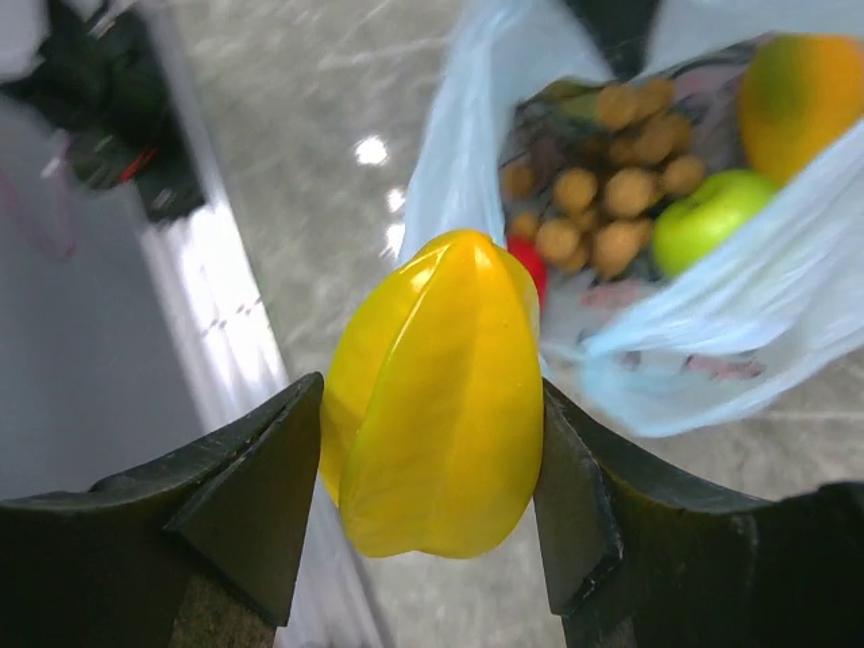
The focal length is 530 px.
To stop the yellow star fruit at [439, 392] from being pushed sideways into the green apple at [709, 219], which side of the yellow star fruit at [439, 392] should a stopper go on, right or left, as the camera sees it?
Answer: right
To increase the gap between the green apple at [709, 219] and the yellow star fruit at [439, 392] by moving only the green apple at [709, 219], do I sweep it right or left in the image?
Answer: right
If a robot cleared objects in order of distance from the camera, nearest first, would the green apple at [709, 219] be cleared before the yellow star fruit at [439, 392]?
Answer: no
